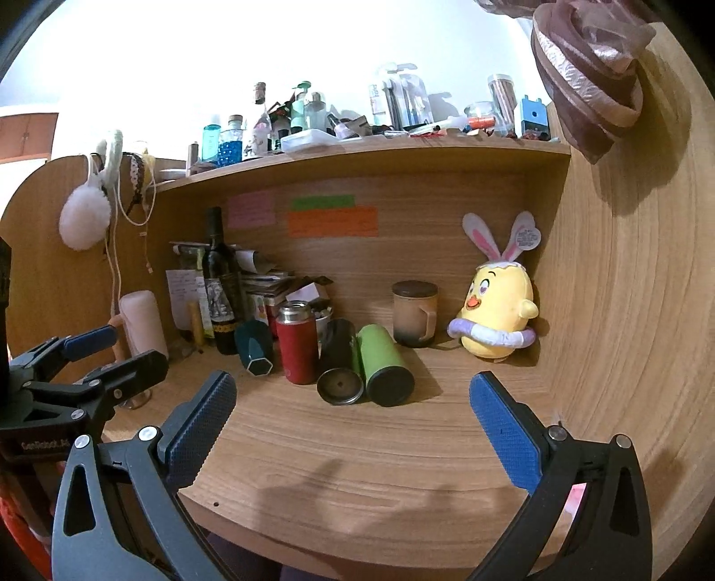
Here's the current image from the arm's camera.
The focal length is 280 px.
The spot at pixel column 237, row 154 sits 0.419 metres from the camera.
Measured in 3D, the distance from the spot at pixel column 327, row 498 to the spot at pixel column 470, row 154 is 0.468 metres.
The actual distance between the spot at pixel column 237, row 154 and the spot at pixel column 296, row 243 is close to 0.263 metres.
